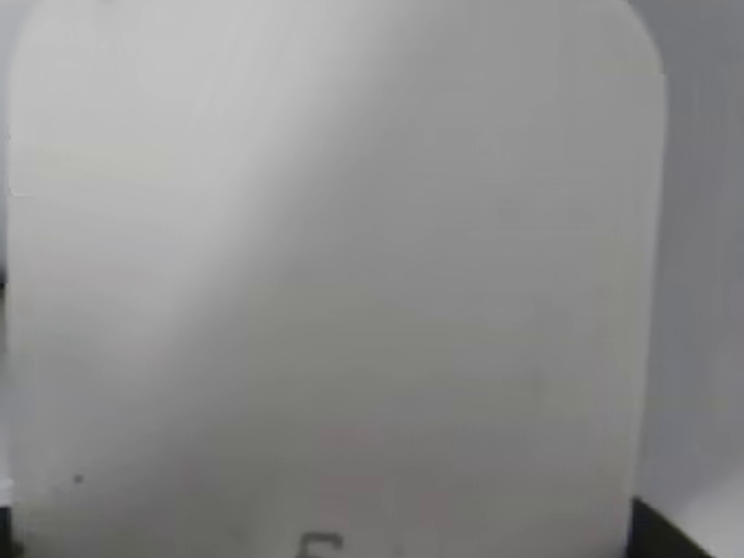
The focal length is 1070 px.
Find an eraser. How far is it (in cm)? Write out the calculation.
Position in the image: (326, 367)
Opposite edges: (16, 420), (638, 432)
Span in pixels = √((638 - 16)² + (432 - 420)²) = 622 px
Actual span ≈ 6.0 cm
Distance from the camera = focal length × actual span / span in pixels = 1070 × 6.0 / 622 = 10.3 cm
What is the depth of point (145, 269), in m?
0.101
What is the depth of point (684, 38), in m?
0.126
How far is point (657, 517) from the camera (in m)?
0.112
